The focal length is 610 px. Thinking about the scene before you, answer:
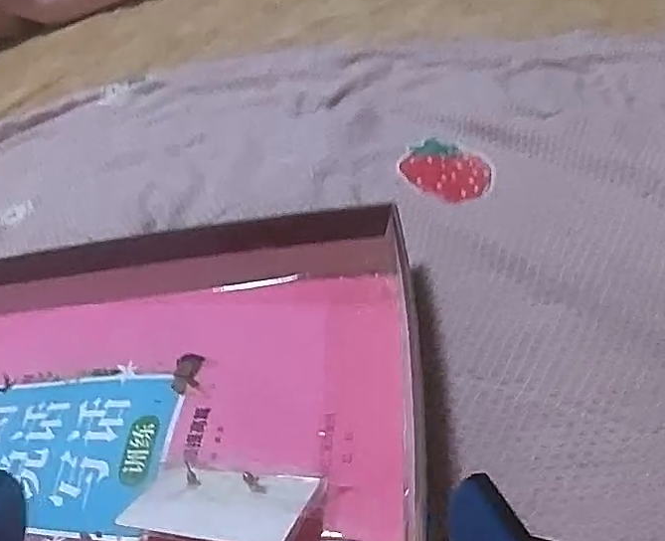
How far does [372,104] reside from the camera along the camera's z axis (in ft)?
1.491

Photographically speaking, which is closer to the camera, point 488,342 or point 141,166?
point 488,342

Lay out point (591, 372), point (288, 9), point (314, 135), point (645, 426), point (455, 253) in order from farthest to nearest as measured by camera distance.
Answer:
point (288, 9), point (314, 135), point (455, 253), point (591, 372), point (645, 426)

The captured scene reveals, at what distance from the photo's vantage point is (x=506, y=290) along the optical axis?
0.885 ft

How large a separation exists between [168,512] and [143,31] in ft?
2.814

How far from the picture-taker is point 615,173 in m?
0.331

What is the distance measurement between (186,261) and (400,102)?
227mm

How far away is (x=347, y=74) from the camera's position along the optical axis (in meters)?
0.512

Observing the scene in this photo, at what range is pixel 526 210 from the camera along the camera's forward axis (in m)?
0.316

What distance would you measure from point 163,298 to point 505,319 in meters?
0.175

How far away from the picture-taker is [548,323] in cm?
25.0

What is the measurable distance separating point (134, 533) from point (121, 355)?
0.341 feet

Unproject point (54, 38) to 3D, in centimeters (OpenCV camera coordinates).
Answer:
(-51.9, -46.2, 103.2)

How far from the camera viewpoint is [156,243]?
1.008 ft

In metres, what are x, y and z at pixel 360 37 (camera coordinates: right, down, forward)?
(0.035, -0.248, 0.620)

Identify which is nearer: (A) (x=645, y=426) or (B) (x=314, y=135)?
(A) (x=645, y=426)

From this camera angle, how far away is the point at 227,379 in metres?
0.264

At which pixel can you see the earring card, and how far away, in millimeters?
(223, 508), 191 millimeters
